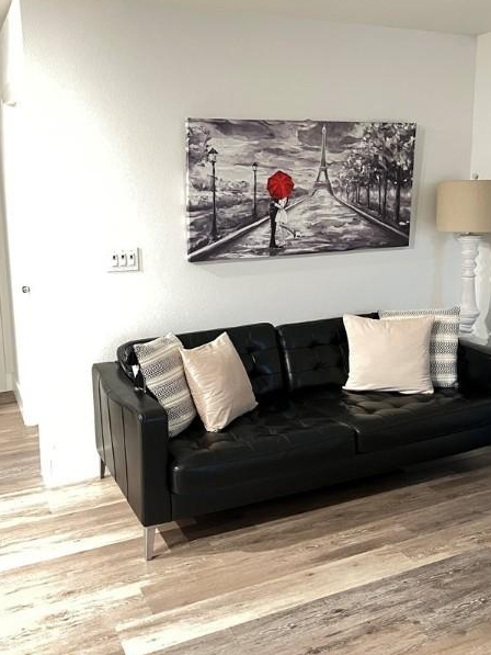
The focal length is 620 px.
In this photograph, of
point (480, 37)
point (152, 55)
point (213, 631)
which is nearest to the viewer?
point (213, 631)

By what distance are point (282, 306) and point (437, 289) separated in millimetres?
1257

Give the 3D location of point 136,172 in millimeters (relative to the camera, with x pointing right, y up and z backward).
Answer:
(-587, 832, -3254)

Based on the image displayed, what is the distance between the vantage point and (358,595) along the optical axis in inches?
99.1

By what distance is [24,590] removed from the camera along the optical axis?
2525 millimetres

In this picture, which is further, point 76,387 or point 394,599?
point 76,387

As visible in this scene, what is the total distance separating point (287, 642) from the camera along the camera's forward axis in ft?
7.42

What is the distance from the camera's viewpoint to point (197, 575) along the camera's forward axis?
104 inches

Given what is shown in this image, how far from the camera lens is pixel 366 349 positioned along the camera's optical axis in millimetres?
3540

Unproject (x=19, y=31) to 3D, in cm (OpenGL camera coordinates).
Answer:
(-112, 146, -293)

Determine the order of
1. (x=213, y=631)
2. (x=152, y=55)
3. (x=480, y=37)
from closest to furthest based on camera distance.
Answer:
(x=213, y=631), (x=152, y=55), (x=480, y=37)

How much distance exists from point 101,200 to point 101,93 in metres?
0.54

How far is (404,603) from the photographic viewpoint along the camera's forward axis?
8.12 feet

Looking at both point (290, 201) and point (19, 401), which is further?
point (19, 401)

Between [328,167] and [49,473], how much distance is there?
7.87ft

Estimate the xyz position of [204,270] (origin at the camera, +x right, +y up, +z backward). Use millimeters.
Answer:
(-239, 333, -3555)

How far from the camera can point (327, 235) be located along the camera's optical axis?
3843 mm

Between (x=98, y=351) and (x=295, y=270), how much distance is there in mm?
1302

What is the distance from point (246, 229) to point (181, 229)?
1.29 feet

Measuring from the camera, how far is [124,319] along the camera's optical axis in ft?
11.1

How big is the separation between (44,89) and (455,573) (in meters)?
2.91

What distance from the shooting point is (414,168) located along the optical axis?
411cm

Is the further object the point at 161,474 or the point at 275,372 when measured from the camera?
the point at 275,372
